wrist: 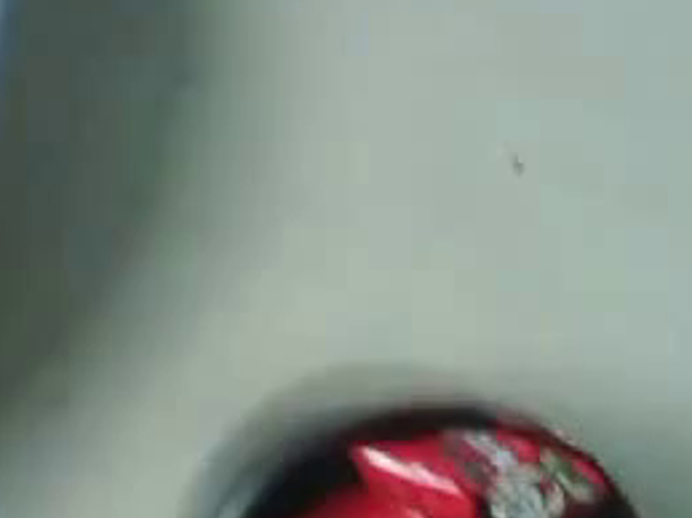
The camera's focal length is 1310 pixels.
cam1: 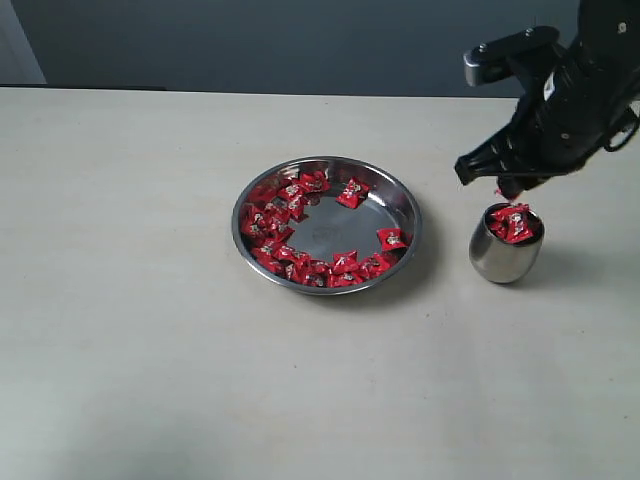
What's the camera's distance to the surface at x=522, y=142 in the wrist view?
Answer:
26.8 cm.
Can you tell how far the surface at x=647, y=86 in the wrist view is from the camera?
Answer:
27.2 cm.
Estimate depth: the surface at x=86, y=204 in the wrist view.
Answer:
25.6 cm.
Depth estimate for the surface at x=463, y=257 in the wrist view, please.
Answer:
26.4 cm.
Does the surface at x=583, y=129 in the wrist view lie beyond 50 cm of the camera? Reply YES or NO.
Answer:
NO.
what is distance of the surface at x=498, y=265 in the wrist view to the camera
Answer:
26.5 cm.
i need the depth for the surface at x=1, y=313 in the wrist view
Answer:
25.2 cm.
